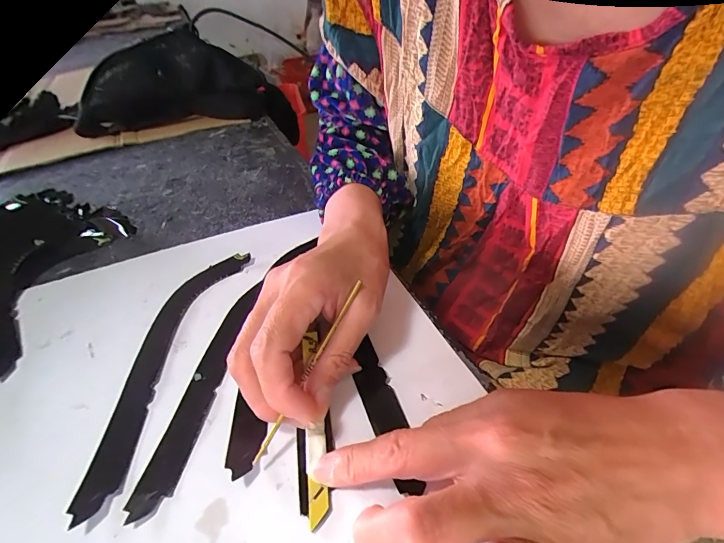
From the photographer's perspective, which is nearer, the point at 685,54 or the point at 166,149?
the point at 685,54

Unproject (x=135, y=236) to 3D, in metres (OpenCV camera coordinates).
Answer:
(-0.220, -0.034, 0.369)

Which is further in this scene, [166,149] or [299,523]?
[166,149]

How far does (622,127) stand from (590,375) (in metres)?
0.230

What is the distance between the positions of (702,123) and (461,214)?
0.537 ft

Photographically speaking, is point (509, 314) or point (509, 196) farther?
point (509, 314)

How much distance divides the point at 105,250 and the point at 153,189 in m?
0.112

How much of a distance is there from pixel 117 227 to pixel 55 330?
0.416 ft

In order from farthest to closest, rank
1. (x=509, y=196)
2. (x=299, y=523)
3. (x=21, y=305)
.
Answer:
(x=21, y=305) → (x=509, y=196) → (x=299, y=523)

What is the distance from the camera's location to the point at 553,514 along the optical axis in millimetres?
131

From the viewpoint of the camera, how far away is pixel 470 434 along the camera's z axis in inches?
6.01

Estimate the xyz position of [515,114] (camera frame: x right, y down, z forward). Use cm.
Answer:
(9.0, -9.2, 22.5)

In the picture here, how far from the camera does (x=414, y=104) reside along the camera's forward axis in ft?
0.905

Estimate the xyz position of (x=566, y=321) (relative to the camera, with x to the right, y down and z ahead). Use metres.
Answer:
(0.160, 0.039, 0.297)

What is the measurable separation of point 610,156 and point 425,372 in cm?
15.6

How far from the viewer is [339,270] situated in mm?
202

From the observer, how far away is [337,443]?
0.646 ft

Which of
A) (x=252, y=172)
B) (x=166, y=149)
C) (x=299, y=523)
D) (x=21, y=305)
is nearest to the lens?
(x=299, y=523)

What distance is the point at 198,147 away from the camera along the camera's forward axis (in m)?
0.518

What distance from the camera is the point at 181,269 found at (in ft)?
1.045

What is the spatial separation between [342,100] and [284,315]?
0.247 m

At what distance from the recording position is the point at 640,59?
16.7 centimetres

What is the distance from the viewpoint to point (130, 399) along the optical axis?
0.741ft
